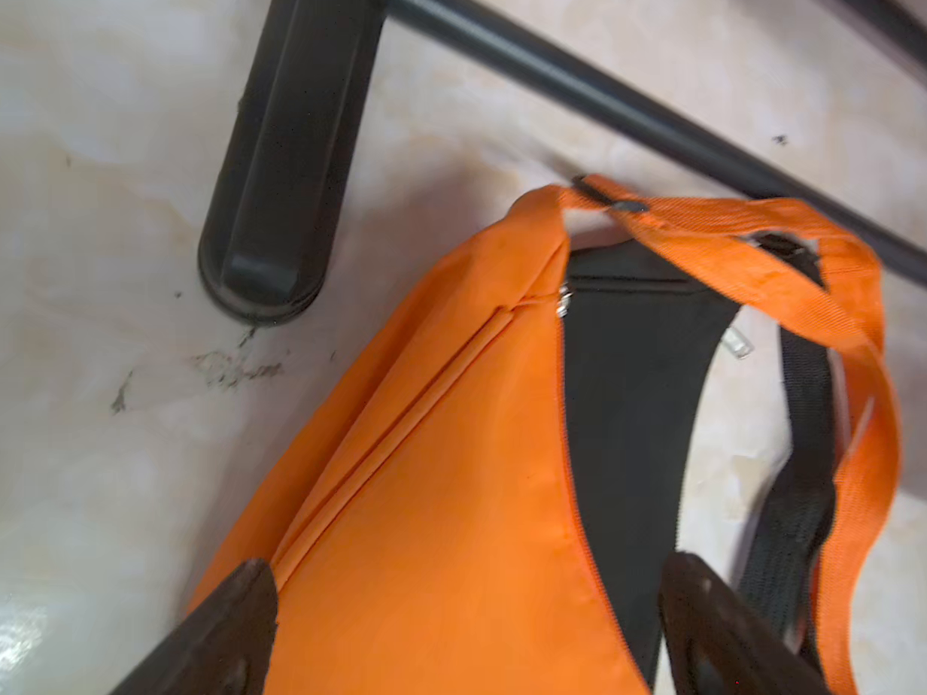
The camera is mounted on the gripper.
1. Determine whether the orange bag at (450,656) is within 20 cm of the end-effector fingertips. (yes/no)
Yes
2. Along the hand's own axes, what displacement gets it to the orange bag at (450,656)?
Left 0.4 cm, then down 8.0 cm, then forward 3.5 cm
